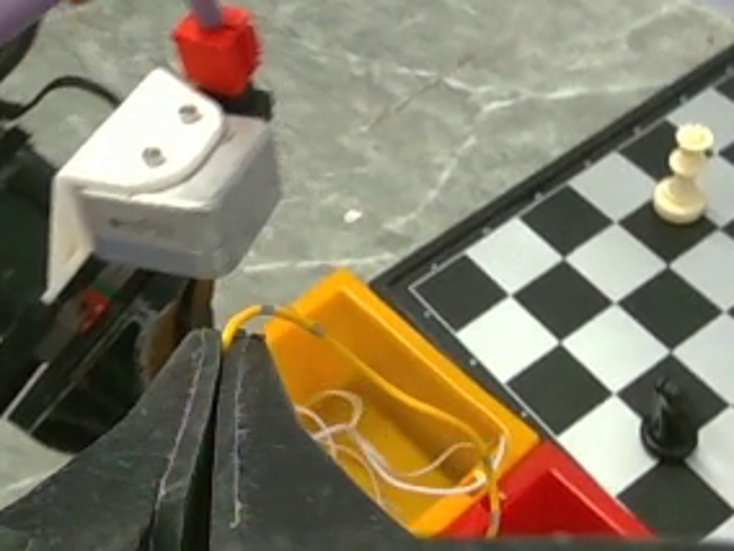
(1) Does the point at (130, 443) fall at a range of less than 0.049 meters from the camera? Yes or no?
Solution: no
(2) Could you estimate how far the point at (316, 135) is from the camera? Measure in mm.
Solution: 623 millimeters.
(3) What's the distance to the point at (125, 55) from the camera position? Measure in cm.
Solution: It's roughly 68.2 centimeters from the lens.
